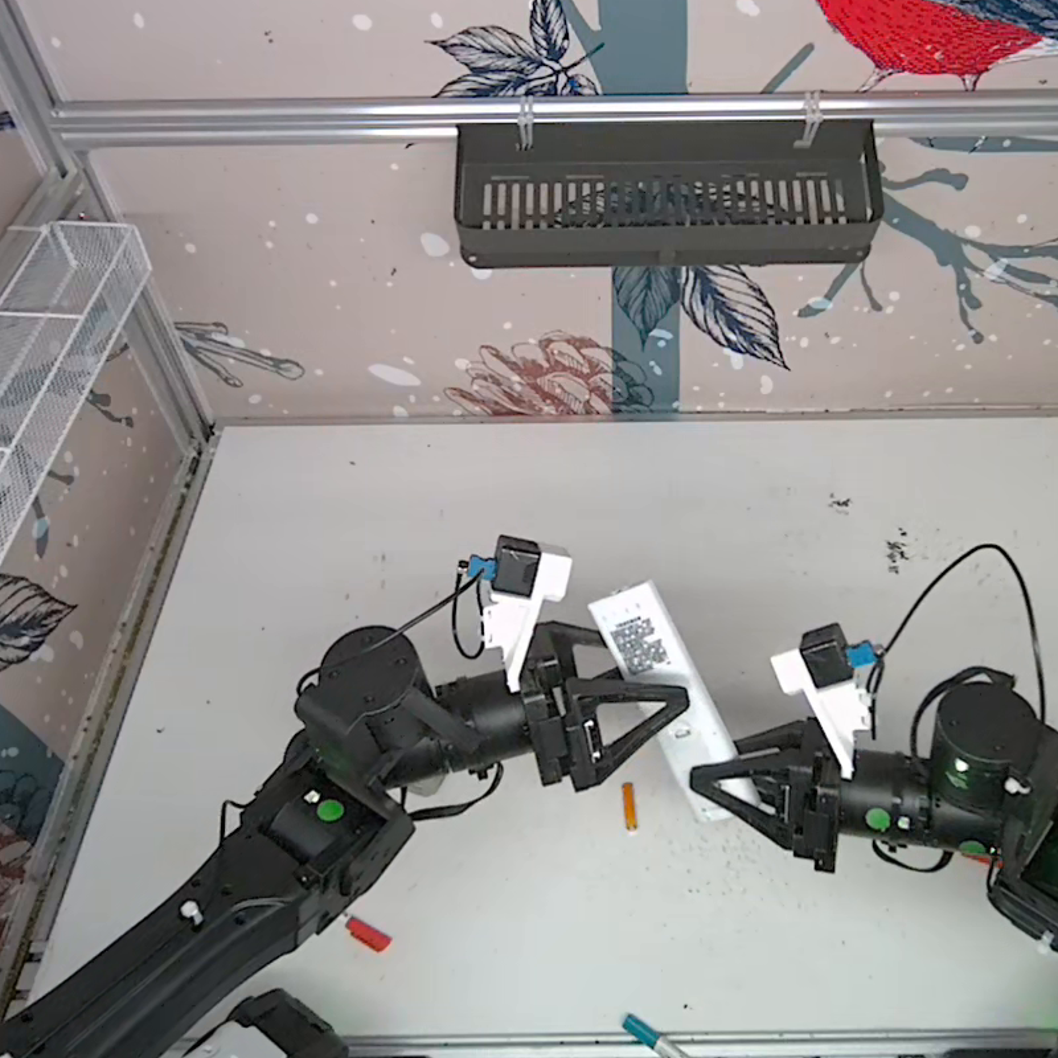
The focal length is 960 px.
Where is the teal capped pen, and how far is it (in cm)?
(628, 1022), 78.7 cm
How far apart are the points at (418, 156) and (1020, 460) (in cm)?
80.8
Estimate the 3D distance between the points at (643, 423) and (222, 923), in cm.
88.7
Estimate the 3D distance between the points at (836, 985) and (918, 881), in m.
0.124
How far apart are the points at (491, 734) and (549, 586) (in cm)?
10.0
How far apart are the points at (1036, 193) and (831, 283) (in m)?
0.239
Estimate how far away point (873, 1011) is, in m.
0.804
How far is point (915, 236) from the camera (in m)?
1.103
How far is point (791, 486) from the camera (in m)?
1.185
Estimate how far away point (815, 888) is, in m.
0.861
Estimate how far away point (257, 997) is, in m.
0.675
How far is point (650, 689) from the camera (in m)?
0.597
